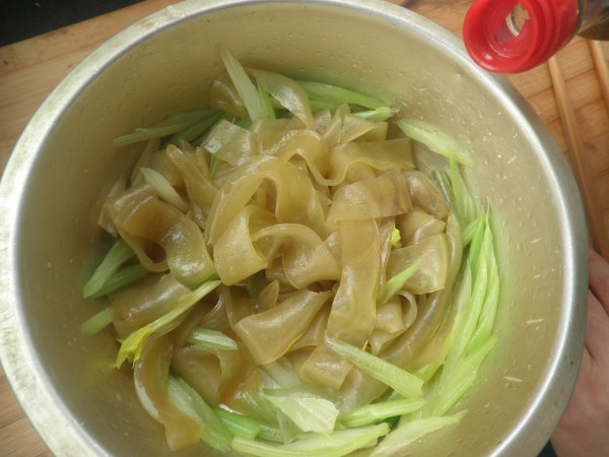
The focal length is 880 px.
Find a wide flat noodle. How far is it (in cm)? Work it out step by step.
Position in the image: (349, 303)
Endpoints: (327, 386), (371, 219)
Size in the image = √((371 − 327)² + (386 − 219)²) = 173 px
True size ≈ 7.0 cm
Distance from the camera = focal length × true size ÷ size in the image = 880 × 7.0 ÷ 173 = 35.6 cm
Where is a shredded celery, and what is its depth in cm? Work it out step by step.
Position in the image: (166, 319)
Endpoints: (114, 364), (219, 281)
Size in the image = √((219 − 114)² + (364 − 281)²) = 134 px
True size ≈ 5.4 cm
Distance from the camera = focal length × true size ÷ size in the image = 880 × 5.4 ÷ 134 = 35.5 cm
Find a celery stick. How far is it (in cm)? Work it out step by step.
Position in the image: (489, 296)
Endpoints: (474, 347), (487, 223)
Size in the image = √((487 − 474)² + (347 − 223)²) = 125 px
True size ≈ 5.2 cm
Distance from the camera = focal length × true size ÷ size in the image = 880 × 5.2 ÷ 125 = 36.6 cm
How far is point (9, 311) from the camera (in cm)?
32.1
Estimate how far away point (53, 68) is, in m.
0.394
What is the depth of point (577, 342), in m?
0.327
